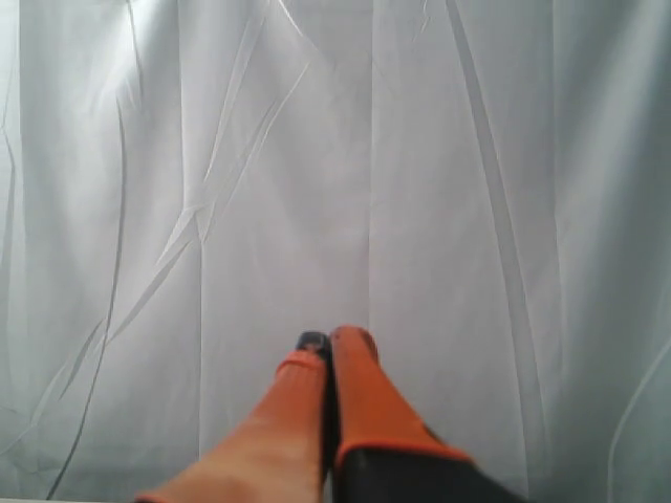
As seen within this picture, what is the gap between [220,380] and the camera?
750mm

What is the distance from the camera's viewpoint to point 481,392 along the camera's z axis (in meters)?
0.723

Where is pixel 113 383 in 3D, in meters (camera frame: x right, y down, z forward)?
(-0.322, 0.225, 0.763)

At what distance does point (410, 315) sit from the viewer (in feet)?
2.385

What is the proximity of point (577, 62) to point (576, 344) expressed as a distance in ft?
1.251

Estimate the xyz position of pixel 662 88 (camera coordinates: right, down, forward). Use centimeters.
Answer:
(42.8, -18.4, 68.0)

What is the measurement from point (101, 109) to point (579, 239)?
2.304 ft

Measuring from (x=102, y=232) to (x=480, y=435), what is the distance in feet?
2.017

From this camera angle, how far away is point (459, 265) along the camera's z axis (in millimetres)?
720

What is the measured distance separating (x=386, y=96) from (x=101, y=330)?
53.4 centimetres

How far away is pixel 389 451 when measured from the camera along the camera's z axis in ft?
0.233

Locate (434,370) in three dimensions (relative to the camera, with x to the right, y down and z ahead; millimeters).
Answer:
(141, 198, 727)

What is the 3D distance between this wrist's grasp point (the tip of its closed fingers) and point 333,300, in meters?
0.619

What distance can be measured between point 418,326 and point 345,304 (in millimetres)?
107

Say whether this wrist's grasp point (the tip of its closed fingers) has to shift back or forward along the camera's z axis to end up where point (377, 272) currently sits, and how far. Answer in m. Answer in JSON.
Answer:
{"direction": "forward", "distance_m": 0.608}

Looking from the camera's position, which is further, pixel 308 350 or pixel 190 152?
pixel 190 152

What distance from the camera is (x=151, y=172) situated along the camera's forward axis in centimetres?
75.7

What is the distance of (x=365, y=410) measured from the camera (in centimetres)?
8.3

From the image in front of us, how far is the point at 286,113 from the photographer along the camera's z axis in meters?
0.731

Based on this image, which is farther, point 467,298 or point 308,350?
point 467,298

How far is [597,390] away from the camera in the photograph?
71.3 cm

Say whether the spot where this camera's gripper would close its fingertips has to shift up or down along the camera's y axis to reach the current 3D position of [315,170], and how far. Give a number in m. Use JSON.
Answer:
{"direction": "up", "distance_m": 0.116}

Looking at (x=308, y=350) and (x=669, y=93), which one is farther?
(x=669, y=93)

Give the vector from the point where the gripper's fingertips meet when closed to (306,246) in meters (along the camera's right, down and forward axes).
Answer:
(-0.038, -0.007, 0.615)

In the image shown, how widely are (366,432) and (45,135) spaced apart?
0.831 m
